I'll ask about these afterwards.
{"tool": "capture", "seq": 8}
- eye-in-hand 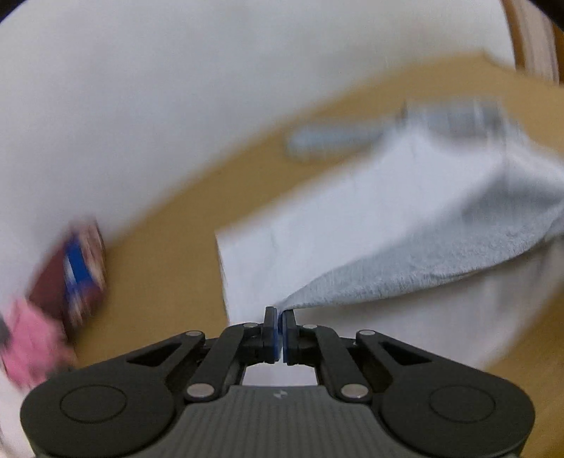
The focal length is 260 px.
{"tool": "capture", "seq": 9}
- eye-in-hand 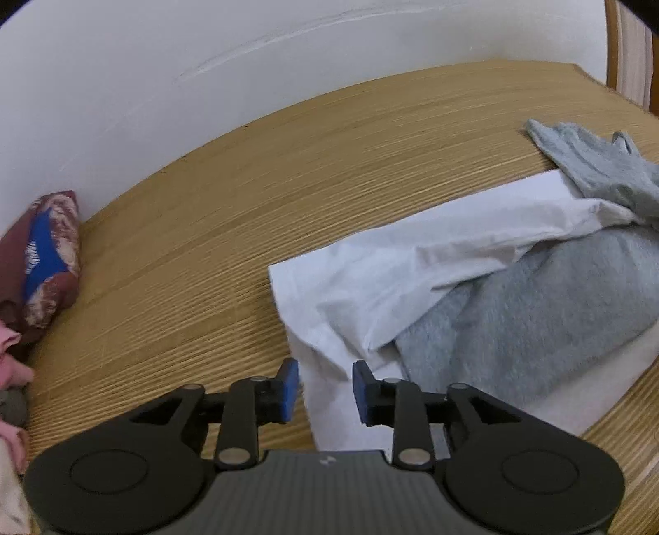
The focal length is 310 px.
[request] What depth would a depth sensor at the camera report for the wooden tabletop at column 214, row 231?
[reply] 12.2 inches.
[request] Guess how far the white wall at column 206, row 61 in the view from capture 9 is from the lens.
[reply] 15.5 inches.
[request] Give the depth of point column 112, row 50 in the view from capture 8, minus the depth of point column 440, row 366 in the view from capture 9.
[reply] 7.2 inches.
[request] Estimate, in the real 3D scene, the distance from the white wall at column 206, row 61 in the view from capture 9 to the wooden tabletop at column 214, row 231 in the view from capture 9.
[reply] 13.9 inches.
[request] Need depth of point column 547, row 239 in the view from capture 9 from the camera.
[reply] 7.7 inches.
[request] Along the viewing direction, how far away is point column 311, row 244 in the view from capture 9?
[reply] 10.0 inches.
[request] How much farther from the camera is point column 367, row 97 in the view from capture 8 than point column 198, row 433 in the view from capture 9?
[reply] 17.6 inches.
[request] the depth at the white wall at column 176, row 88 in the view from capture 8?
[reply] 19.0 inches.
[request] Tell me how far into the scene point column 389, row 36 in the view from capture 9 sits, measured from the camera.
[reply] 17.2 inches.
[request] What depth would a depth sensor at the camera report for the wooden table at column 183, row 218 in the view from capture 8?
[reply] 21.0 inches.
